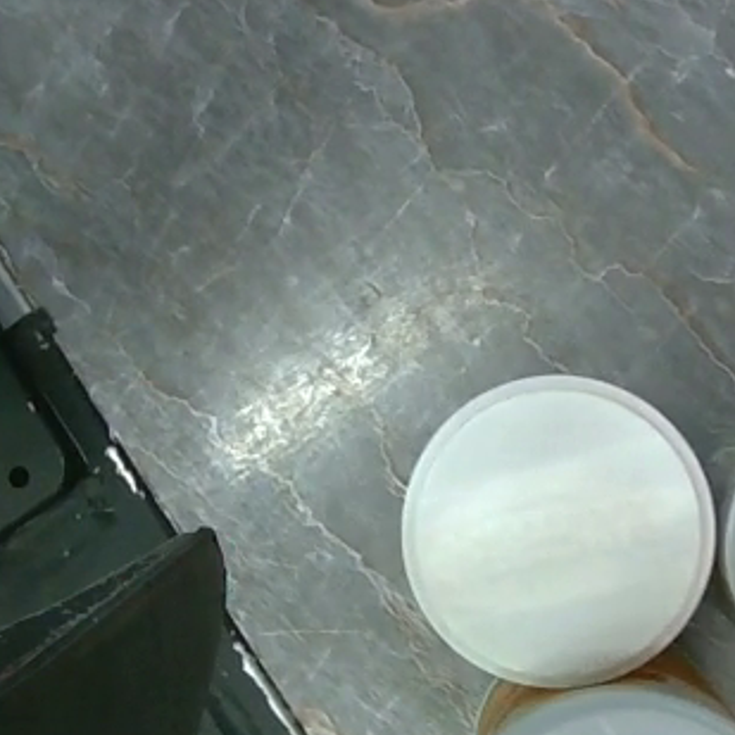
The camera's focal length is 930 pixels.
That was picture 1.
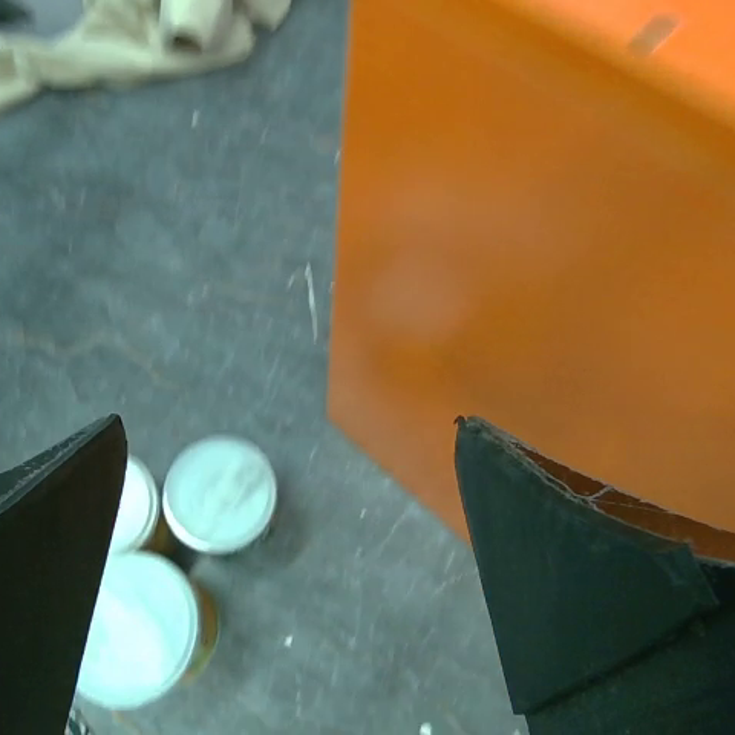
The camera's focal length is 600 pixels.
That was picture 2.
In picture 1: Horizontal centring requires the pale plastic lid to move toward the left.
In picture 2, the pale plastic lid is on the left.
